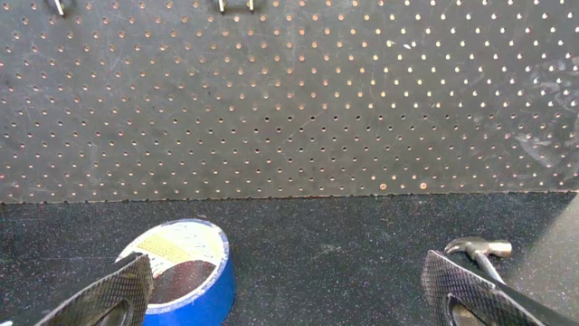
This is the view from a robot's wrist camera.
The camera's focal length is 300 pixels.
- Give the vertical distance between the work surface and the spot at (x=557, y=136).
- ~7.3 cm
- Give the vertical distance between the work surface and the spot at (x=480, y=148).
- ~6.2 cm
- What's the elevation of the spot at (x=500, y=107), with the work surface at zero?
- ~11.0 cm
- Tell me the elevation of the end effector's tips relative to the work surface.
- ~15.3 cm
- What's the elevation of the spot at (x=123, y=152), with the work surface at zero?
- ~6.5 cm
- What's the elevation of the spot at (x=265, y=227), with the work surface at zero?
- ~0.0 cm
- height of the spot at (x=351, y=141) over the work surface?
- ~7.4 cm
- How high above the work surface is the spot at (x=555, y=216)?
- ~0.0 cm
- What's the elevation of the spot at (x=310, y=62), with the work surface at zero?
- ~16.2 cm
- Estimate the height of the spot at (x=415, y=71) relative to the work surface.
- ~15.1 cm
